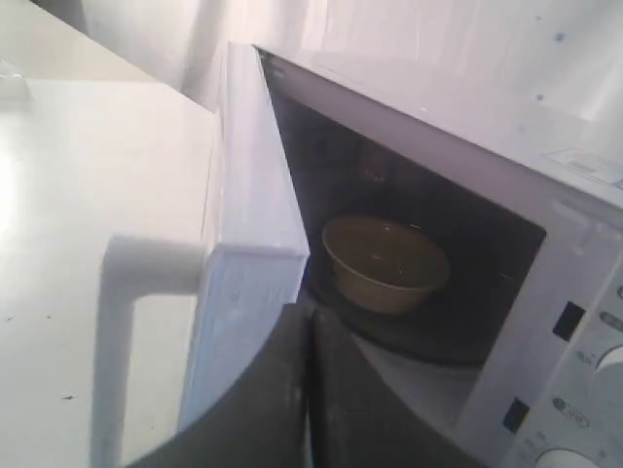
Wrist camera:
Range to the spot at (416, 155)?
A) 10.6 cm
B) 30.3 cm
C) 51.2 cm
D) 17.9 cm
B
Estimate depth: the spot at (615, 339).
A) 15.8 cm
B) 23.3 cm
B
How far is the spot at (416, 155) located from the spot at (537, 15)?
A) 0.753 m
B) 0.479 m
B
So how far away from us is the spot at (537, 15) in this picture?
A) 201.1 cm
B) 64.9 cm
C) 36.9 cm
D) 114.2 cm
B
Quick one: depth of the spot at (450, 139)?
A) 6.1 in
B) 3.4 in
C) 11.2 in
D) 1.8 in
C
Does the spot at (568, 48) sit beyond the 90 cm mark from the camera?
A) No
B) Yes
A
